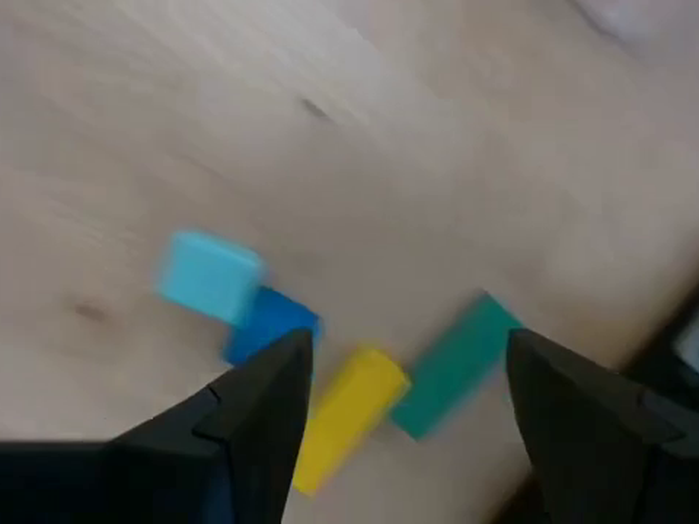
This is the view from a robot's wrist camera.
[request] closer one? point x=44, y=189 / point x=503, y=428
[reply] point x=44, y=189
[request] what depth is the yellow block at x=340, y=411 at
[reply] 8.6 inches
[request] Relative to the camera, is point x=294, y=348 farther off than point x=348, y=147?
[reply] nope
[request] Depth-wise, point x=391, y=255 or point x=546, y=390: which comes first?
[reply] point x=546, y=390
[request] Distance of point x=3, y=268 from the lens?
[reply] 8.0 inches
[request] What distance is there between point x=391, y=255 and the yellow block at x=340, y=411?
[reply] 3.0 inches
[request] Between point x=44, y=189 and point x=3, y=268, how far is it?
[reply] 1.6 inches
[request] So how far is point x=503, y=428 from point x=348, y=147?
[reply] 6.3 inches
